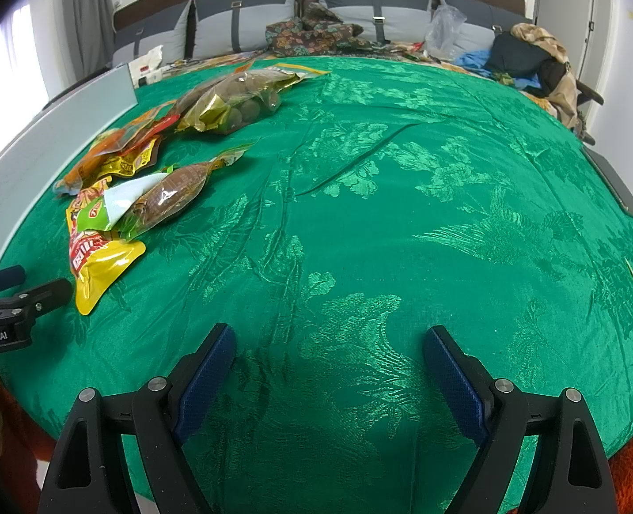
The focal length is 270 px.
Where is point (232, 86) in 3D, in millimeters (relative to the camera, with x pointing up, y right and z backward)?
(164, -83, -218)

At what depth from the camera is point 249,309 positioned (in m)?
0.128

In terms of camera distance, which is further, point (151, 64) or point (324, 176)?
point (151, 64)

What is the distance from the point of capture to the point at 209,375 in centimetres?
8.6

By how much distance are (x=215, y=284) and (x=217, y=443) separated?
0.264 feet

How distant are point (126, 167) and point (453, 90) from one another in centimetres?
47.7

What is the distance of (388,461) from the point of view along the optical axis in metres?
0.083

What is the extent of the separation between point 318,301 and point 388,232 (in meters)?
0.060

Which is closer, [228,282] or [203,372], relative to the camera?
[203,372]

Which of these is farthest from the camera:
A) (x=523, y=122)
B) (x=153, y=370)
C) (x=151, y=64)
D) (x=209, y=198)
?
(x=151, y=64)

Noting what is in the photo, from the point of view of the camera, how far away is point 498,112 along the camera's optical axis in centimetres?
30.2

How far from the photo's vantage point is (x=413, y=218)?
0.161 m

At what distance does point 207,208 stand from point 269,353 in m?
0.110

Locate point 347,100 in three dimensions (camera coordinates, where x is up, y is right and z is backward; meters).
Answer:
(0.189, 0.036, -0.289)

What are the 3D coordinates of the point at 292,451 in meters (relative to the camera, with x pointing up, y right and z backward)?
(-0.077, -0.010, -0.088)

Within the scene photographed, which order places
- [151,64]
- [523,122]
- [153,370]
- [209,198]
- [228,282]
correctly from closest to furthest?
[153,370] < [228,282] < [209,198] < [523,122] < [151,64]

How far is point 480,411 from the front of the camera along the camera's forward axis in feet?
0.194

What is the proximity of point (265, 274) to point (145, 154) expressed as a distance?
187 mm

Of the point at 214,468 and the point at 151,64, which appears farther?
the point at 151,64

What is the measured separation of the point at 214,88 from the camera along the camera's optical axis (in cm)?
21.7

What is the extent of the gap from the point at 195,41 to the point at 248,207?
1.450 m

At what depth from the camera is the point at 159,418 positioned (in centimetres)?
5.5

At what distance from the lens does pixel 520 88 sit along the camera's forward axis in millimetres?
711
